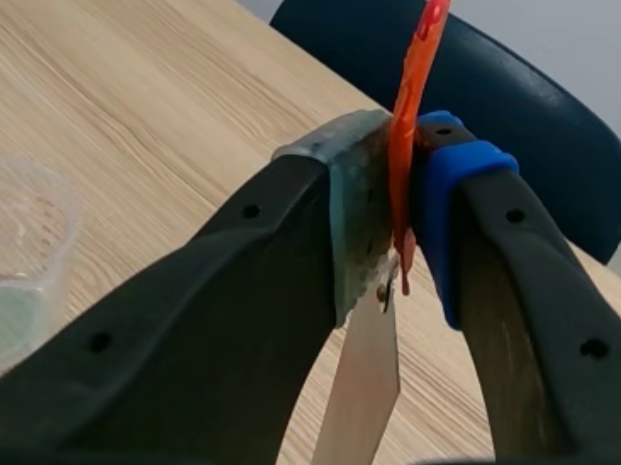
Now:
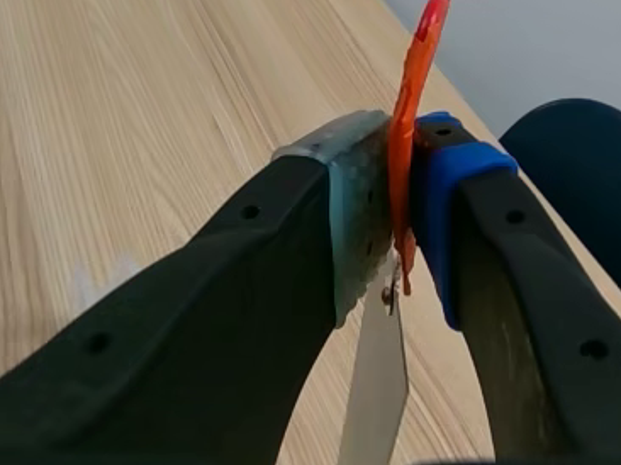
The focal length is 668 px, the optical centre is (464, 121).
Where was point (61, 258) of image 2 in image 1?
out of view
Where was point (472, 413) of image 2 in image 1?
hidden
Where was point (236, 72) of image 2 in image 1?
out of view
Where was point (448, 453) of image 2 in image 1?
hidden
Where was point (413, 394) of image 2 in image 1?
hidden
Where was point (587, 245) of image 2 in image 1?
[365, 93]
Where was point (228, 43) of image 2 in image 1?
out of view
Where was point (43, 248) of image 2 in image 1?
out of view
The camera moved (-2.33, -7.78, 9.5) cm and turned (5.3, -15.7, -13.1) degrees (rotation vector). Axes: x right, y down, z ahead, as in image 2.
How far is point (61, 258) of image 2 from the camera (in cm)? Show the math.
Match in image 1: out of view, so can't triangulate
Estimated depth ≈ 39.7 cm
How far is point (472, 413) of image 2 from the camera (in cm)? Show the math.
Match in image 1: hidden, so can't triangulate
Estimated depth ≈ 42.0 cm
